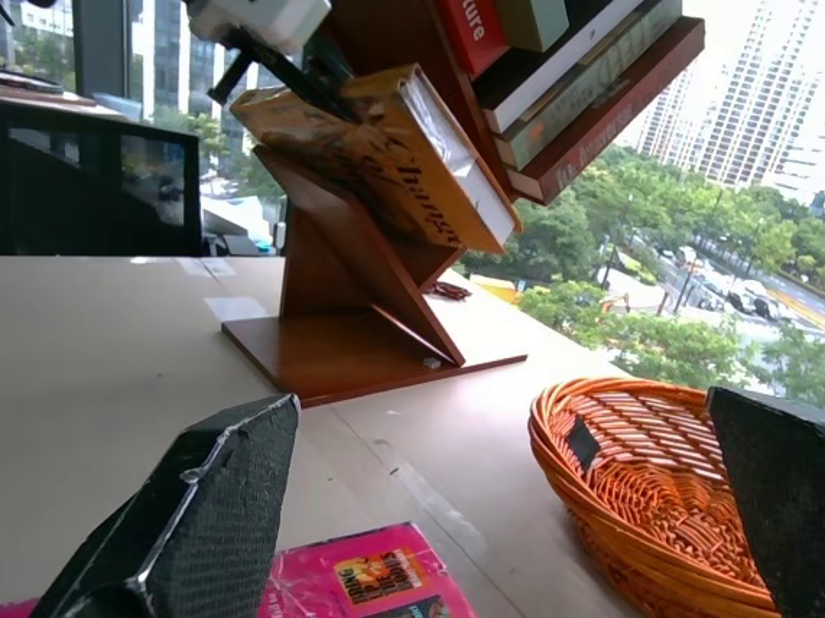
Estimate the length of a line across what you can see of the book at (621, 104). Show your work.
Actual span ≈ 18.7 cm
Edge pixels: (521, 194), (703, 32)
Span in the image = sqrt((703 - 521)^2 + (194 - 32)^2) = 244 px
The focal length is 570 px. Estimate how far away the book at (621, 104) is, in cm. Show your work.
Distance from the camera = focal length * actual span / span in the image = 570 * 18.7 / 244 = 43.7 cm
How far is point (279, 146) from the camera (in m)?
0.485
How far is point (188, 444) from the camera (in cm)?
7.4
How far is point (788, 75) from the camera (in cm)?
99.5
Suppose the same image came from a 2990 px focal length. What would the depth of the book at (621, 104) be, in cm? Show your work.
Distance from the camera = focal length * actual span / span in the image = 2990 * 18.7 / 244 = 229.2 cm
